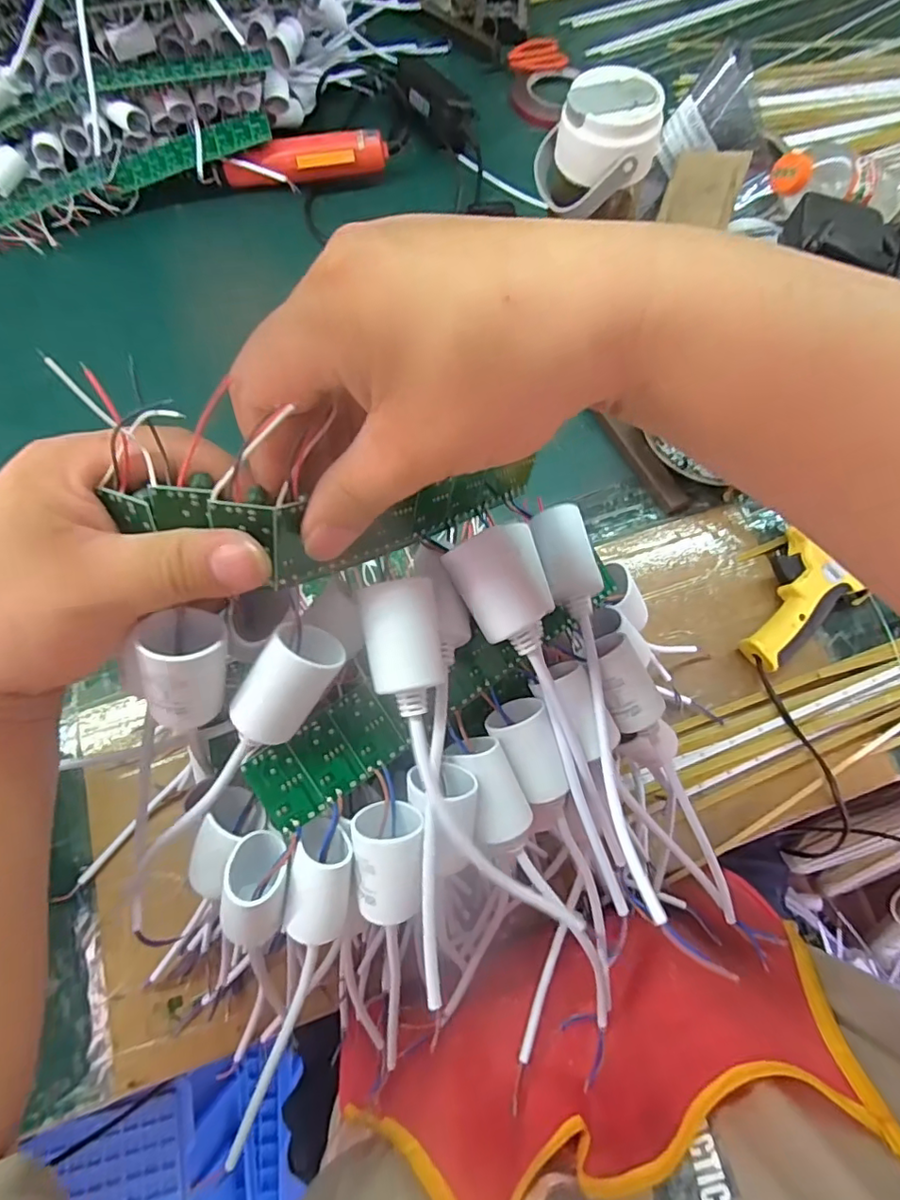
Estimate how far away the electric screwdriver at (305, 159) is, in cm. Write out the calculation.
Edge pixels: (222, 170), (389, 151)
Actual span parallel to the image plane: about 19.4 cm
Span in the image = sqrt((389 - 222)^2 + (170 - 151)^2) = 168 px
Focal length: about 560 px
Distance from the camera = focal length * actual span / span in the image = 560 * 19.4 / 168 = 64.7 cm
